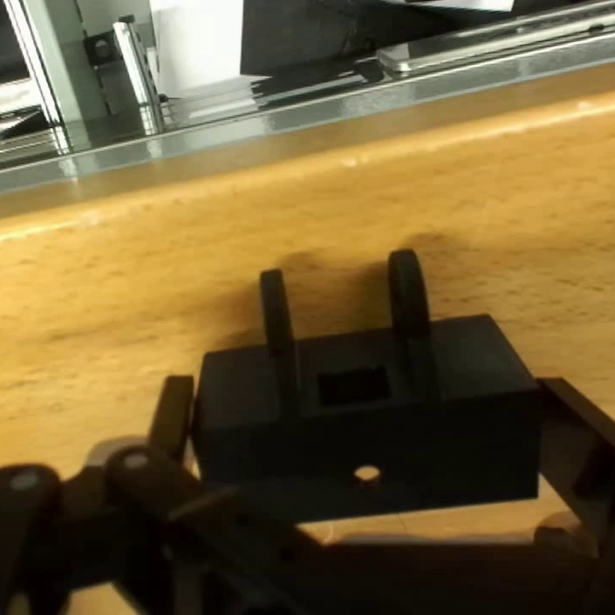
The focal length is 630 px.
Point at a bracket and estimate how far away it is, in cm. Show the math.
Pixel: (366, 430)
Edge pixels: (194, 404), (526, 368)
Apparent size = sqrt((526 - 194)**2 + (404 - 368)**2) = 334 px
Real size ~ 7.3 cm
Distance from the camera = focal length * real size / apparent size = 630 * 7.3 / 334 = 13.8 cm
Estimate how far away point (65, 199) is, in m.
0.163
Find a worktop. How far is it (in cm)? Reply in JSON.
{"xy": [20, 342], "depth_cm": 17.1}
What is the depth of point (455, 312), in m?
0.162
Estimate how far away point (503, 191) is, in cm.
14.8
